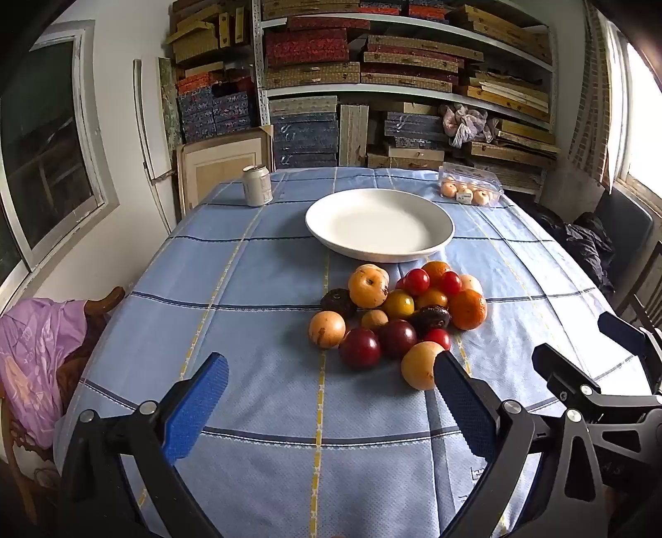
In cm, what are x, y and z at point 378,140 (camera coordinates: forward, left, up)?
(140.6, -28.6, 88.1)

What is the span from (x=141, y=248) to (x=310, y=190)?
3.894 ft

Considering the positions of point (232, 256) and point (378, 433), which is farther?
point (232, 256)

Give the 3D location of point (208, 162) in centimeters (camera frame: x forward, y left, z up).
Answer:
(129.1, 75.0, 71.9)

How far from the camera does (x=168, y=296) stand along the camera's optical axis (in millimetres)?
326

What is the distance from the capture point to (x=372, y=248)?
0.397 m

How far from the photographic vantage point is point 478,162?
48.32 inches

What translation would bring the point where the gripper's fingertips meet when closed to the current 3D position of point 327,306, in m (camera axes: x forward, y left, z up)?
(0.163, 0.006, 0.007)

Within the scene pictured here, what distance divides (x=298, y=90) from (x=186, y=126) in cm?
80.6

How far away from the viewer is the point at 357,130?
1.305 m

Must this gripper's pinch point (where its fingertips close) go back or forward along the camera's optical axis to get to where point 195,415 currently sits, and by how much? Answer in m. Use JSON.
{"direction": "back", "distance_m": 0.057}

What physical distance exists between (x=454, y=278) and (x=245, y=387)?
25.8cm

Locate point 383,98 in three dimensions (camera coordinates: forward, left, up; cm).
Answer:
(122.0, -30.6, 109.7)

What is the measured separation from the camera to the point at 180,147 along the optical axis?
125.0 cm

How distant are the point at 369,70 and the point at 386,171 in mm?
900

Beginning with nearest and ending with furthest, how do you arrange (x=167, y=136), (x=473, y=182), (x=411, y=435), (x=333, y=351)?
(x=411, y=435), (x=333, y=351), (x=473, y=182), (x=167, y=136)

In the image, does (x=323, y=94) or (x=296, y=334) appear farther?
(x=323, y=94)

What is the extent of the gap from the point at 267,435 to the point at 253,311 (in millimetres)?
162

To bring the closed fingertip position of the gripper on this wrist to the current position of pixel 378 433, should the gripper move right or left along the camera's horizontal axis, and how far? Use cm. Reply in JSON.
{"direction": "right", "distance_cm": 4.1}

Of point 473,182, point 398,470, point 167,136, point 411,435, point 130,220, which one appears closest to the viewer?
point 398,470

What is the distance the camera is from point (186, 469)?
0.516 ft

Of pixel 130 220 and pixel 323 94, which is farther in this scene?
pixel 323 94

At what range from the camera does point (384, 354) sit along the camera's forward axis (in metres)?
0.254

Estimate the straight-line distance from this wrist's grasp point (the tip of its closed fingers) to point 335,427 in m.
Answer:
0.118

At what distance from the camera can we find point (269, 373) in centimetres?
24.4

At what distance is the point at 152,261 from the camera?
0.382m

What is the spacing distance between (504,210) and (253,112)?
4.744ft
